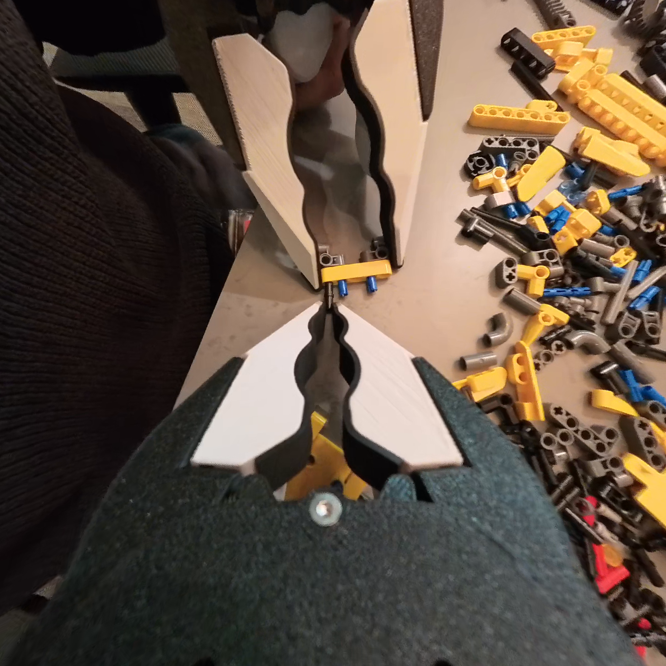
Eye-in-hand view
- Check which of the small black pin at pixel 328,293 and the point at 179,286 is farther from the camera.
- the point at 179,286
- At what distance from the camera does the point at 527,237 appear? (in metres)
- about 0.155 metres
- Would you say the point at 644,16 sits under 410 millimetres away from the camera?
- yes
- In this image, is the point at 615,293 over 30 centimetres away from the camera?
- no
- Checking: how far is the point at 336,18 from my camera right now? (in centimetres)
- about 12.2 centimetres
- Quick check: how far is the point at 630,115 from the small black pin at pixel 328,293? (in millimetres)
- about 207 millimetres
